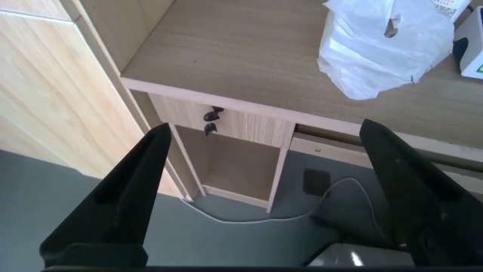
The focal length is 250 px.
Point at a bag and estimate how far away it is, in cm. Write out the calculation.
Location: (386, 41)
Edge pixels: (319, 49), (451, 49)
Apparent size = 451 − 319 = 132 px
Physical size ≈ 19.1 cm
Depth = focal length × physical size / apparent size = 250 × 19.1 / 132 = 36.2 cm
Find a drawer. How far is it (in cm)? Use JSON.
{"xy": [249, 127], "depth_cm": 47.8}
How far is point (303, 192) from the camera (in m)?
1.03
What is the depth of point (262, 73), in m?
0.42
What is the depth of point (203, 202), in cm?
101.9
